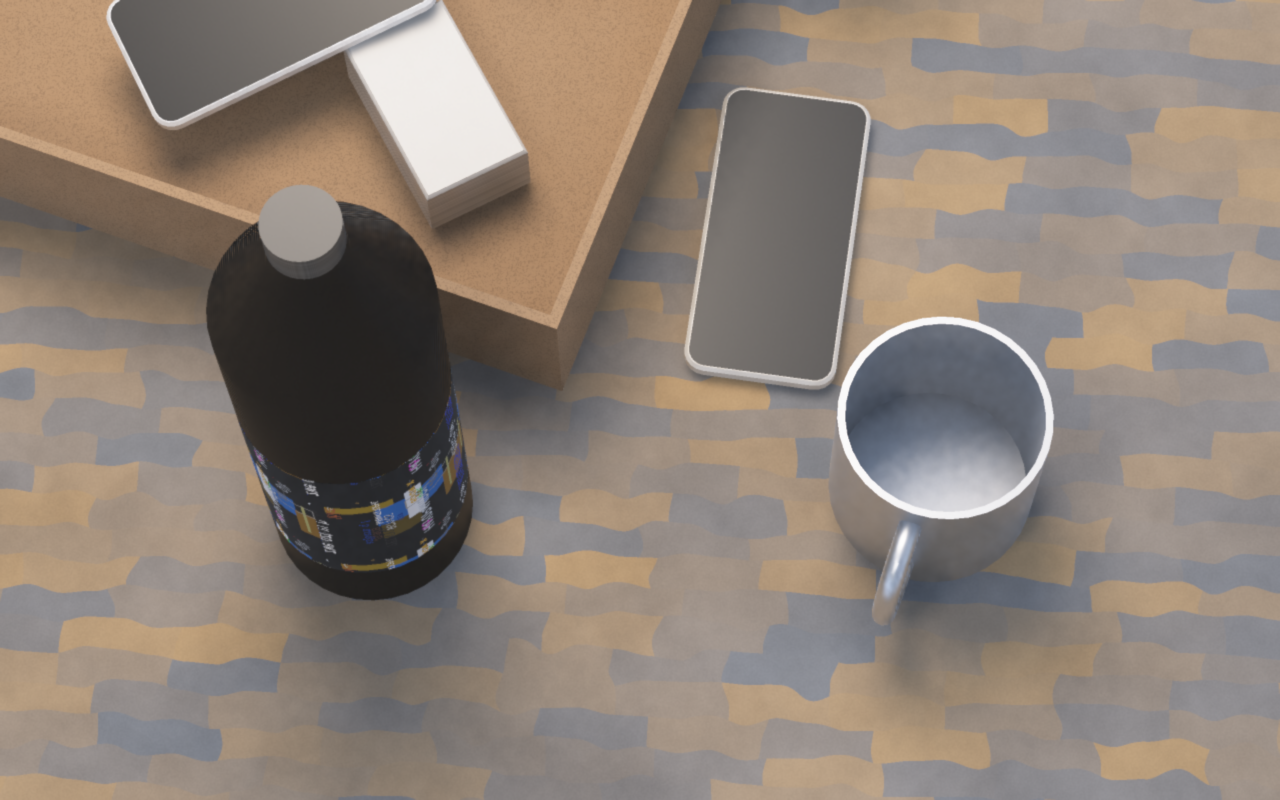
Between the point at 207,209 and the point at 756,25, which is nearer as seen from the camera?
the point at 207,209

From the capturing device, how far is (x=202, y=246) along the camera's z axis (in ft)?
4.86

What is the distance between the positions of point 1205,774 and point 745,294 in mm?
295

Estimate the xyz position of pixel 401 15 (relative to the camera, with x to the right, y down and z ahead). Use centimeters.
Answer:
(-10.8, -17.5, 149.8)

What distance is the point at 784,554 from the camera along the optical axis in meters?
1.46

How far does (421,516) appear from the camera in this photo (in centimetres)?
137.3

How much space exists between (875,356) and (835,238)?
10.9 cm

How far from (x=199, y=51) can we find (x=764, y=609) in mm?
360

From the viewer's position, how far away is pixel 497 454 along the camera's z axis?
1473 mm

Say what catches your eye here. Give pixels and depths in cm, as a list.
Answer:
- bottle (344, 392): 122.6 cm
- block (438, 115): 149.1 cm

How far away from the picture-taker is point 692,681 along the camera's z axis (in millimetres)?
1436

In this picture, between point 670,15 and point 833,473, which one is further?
point 670,15

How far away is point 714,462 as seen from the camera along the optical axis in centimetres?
147.1

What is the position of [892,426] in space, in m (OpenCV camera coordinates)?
(0.113, 0.012, 1.472)

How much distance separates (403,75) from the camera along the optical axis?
1.50m

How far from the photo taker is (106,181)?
1.45 meters

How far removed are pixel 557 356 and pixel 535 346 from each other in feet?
0.04
